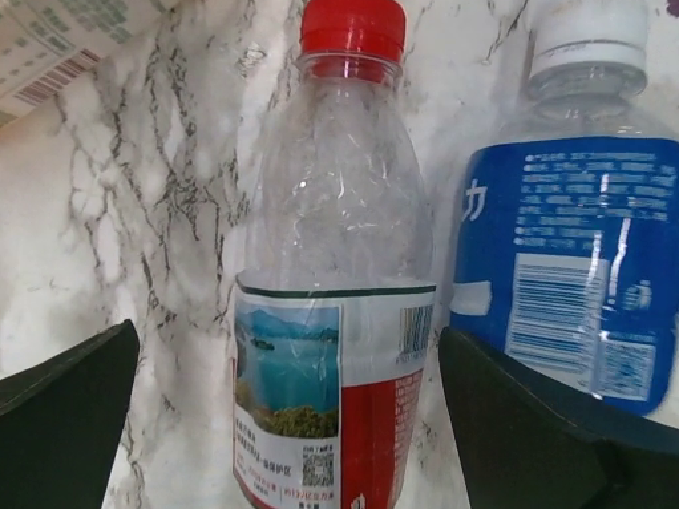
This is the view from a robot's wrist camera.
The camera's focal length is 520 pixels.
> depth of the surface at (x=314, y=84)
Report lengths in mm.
167
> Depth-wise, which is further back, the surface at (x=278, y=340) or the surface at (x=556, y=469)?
surface at (x=278, y=340)
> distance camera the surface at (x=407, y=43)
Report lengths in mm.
180
